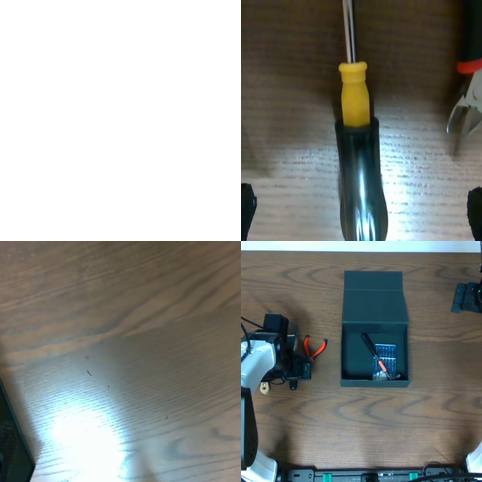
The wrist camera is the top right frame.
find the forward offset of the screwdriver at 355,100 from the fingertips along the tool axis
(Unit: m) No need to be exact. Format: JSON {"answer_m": 0.01}
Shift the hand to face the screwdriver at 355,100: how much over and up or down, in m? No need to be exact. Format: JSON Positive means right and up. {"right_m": 0.00, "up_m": 0.04}
